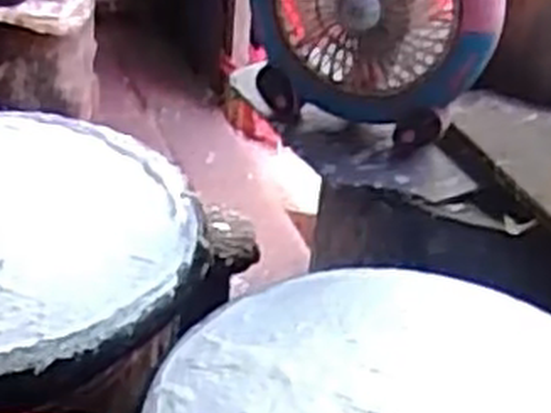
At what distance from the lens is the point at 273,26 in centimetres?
102.8

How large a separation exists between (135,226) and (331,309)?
7.52 inches

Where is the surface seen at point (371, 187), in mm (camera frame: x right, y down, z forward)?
(96, -19, 985)

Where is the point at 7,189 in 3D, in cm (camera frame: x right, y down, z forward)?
(-24.0, -1.6, 88.2)

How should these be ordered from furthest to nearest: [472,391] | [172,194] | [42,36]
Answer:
[42,36] → [172,194] → [472,391]

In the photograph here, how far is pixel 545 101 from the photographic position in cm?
108.7

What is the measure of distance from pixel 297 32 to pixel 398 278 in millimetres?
305

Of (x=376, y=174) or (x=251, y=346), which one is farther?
(x=376, y=174)

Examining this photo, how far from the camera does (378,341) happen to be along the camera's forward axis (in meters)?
0.750

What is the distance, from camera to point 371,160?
3.326 ft

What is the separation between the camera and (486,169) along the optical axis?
997 millimetres

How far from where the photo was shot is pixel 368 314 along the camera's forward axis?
0.775 m

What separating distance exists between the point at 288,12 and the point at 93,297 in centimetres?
38.1

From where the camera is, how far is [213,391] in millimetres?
706

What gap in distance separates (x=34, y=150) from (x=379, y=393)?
427 mm

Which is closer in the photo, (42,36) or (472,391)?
(472,391)

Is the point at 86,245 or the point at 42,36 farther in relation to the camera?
the point at 42,36

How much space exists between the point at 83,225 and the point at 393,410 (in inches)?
12.31

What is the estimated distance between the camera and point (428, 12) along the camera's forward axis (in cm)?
95.8

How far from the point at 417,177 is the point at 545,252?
0.145 metres

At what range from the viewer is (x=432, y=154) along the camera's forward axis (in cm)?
101.3

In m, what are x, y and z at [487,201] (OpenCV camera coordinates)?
(0.209, -0.006, 0.975)

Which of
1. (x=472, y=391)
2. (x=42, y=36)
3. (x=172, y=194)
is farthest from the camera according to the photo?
(x=42, y=36)
